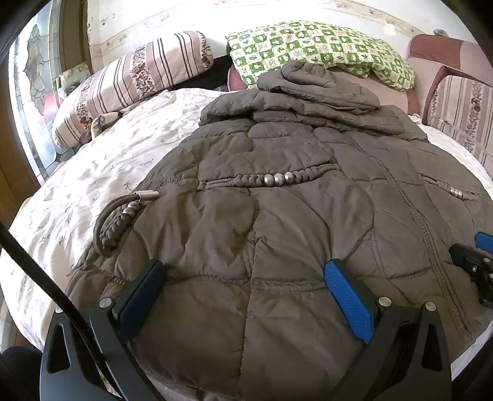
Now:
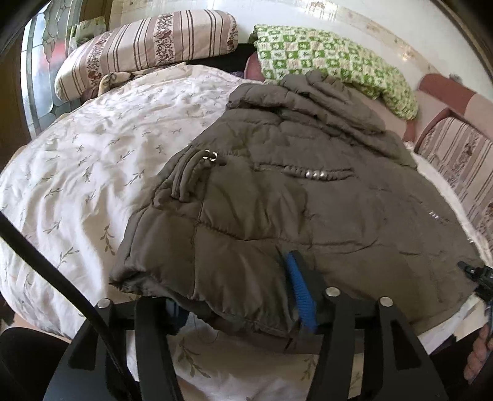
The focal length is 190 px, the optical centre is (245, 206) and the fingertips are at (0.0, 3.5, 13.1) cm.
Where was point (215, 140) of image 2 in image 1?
[161, 169]
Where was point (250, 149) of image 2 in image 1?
[199, 167]
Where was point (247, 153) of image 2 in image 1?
[195, 172]
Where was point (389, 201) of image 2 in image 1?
[385, 193]
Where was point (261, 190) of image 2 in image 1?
[189, 219]
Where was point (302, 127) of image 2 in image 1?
[275, 126]
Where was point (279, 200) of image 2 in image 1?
[206, 227]
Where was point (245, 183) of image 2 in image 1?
[169, 215]
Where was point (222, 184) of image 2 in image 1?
[141, 227]
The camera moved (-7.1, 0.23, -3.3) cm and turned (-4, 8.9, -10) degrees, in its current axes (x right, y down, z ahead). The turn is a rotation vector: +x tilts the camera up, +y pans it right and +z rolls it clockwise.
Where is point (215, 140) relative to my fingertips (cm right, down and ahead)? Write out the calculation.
Match in image 1: (161, 169)
Lens distortion: small
Without the rotation = (161, 169) rotated by (4, -8.9, 10) degrees = (131, 133)
Parallax in x = 131 - 215 = -84 px
Pixels from centre = 131 - 245 = -114 px
Depth = (focal length * move right - pixels from centre * move ahead) / parallax = (190 * (-7.1) - (-114) * (-3.3)) / (-84) = (-1349 - 376.2) / (-84) = -1725.2 / (-84) = 20.5 cm
Right of the camera: about -3.4 cm
Down from the camera: about -7.4 cm
Offset = (right, down, depth) - fingertips = (-3.4, -7.4, 20.5) - (0.0, 3.5, 13.1) = (-3.4, -10.9, 7.4) cm
If I closed now, would that point be between the fingertips? no
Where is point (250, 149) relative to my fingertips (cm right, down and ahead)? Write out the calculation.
Match in image 1: (199, 167)
Lens distortion: small
Without the rotation = (199, 167) rotated by (4, -8.9, 10) degrees = (175, 140)
Parallax in x = 175 - 250 = -75 px
Pixels from centre = 175 - 245 = -70 px
Depth = (focal length * move right - pixels from centre * move ahead) / parallax = (190 * (-7.1) - (-70) * (-3.3)) / (-75) = (-1349 - 231) / (-75) = -1580 / (-75) = 21.1 cm
Right of the camera = (x - centre x) * depth / focal length = (250 - 245) * 21.1 / 190 = 0.6 cm
Down from the camera = (y - centre y) * depth / focal length = (149 - 206) * 21.1 / 190 = -6.3 cm
Offset = (right, down, depth) - fingertips = (0.6, -6.3, 21.1) - (0.0, 3.5, 13.1) = (0.6, -9.8, 8.0) cm
If I closed now, would that point be between the fingertips? no
